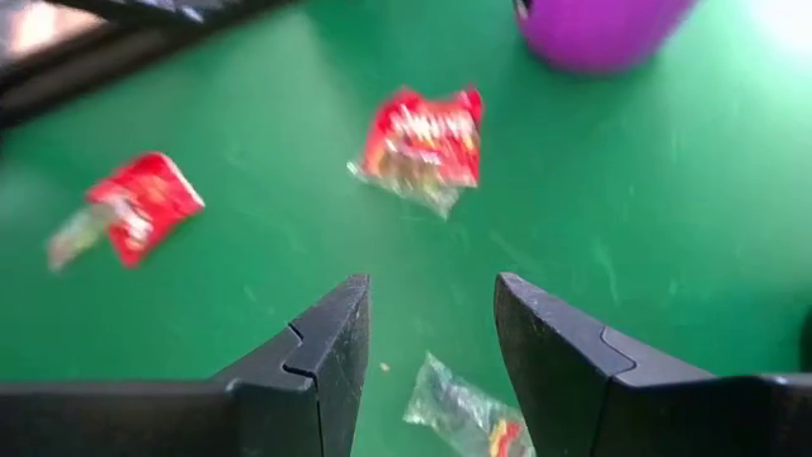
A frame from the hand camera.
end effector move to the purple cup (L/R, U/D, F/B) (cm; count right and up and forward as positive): [+10.7, +7.7, +18.5]
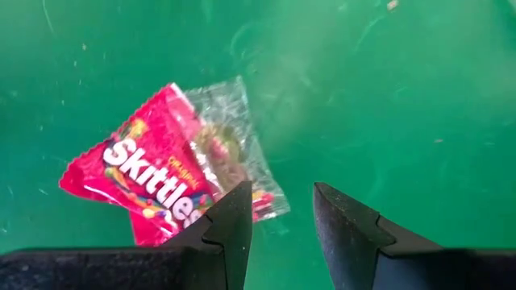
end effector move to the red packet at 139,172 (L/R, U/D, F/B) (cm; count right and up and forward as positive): [-6.7, +0.3, +1.4]
